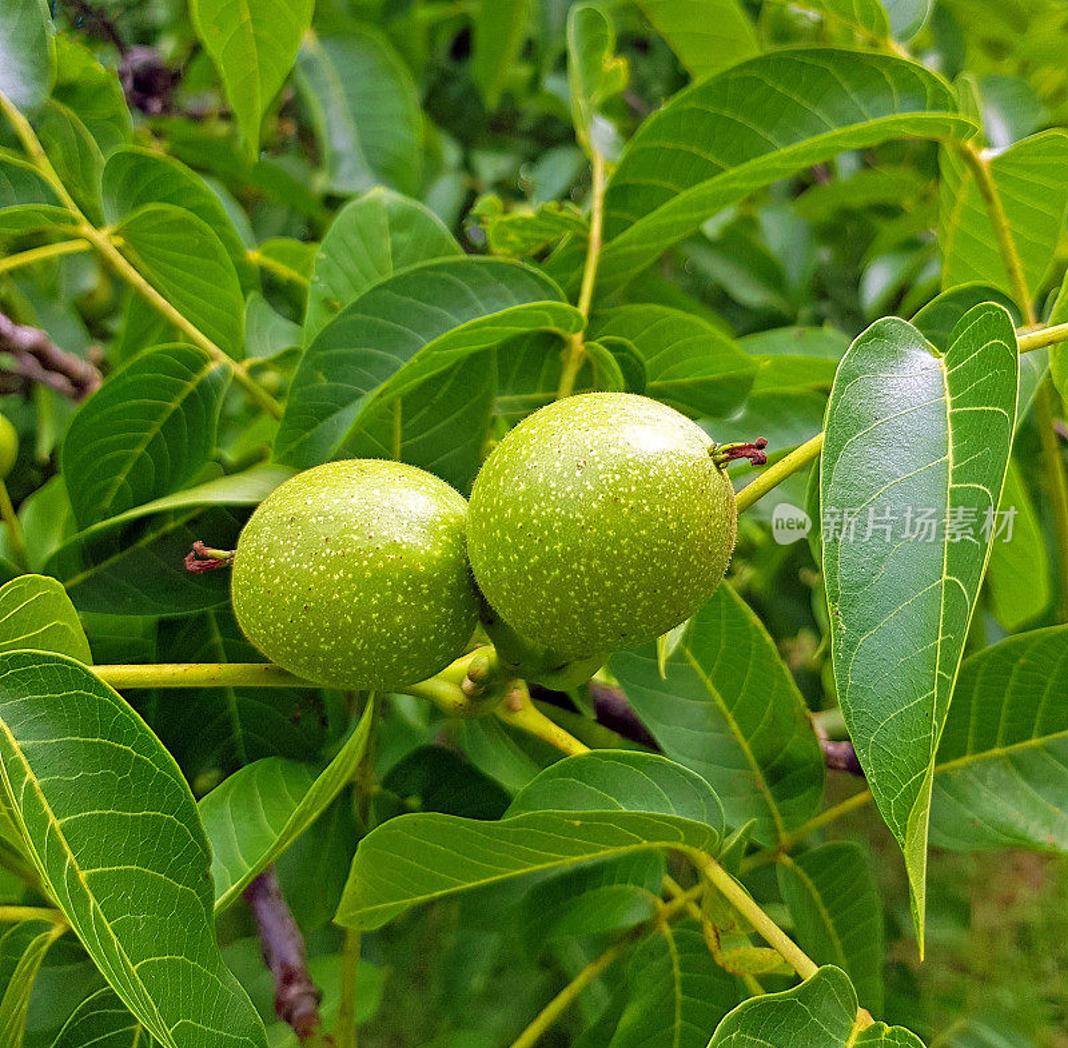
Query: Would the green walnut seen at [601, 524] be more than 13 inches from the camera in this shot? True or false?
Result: false
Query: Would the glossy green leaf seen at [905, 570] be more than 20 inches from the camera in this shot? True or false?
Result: false
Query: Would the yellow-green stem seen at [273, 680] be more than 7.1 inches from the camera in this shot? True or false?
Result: true
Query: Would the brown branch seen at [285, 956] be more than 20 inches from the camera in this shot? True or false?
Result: false
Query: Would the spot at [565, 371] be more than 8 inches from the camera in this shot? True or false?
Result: true
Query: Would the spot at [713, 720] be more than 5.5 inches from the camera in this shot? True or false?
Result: true
